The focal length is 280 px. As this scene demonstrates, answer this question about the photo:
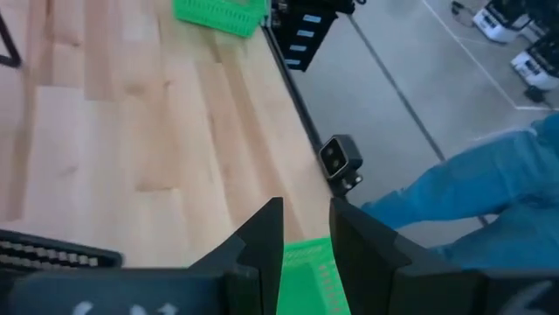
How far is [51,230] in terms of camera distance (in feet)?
0.803

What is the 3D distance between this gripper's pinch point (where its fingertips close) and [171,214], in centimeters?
22.2

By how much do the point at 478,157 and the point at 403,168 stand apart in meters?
1.061

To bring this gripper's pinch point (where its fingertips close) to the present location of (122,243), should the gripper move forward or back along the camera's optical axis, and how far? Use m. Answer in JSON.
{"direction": "forward", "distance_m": 0.150}

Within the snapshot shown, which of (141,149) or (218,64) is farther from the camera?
(218,64)

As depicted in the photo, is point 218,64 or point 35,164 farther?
point 218,64

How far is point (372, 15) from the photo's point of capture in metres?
2.876

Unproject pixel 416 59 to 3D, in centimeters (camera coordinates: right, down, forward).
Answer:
(130.4, -98.2, 272.6)

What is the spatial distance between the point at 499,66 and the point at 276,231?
4392 millimetres

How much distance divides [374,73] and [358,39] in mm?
427

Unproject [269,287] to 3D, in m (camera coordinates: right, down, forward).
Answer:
(-0.003, 0.032, 0.071)

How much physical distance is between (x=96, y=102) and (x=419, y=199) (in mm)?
924

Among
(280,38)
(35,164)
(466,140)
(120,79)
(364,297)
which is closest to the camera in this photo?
(364,297)

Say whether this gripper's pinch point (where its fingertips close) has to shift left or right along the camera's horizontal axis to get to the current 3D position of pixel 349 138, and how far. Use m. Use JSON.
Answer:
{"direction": "right", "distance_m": 0.078}

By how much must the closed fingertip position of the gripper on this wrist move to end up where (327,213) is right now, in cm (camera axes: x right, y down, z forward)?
(4.9, 4.9, 25.3)

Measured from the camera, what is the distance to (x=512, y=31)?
3.193m

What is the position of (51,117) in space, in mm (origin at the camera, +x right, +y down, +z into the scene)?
(-243, -45, 296)

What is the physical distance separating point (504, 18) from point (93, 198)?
4.312 metres

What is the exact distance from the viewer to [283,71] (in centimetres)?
48.5

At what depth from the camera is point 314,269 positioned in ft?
1.002

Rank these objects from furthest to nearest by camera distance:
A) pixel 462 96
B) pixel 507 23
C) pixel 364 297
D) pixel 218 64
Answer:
1. pixel 507 23
2. pixel 462 96
3. pixel 218 64
4. pixel 364 297

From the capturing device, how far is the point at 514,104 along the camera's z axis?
2987 mm

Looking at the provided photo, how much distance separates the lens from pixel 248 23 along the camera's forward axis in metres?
0.479

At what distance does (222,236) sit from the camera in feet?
0.977

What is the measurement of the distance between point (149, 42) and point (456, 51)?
3.720m

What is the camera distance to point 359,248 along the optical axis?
76 millimetres

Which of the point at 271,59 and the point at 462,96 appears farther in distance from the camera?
the point at 462,96
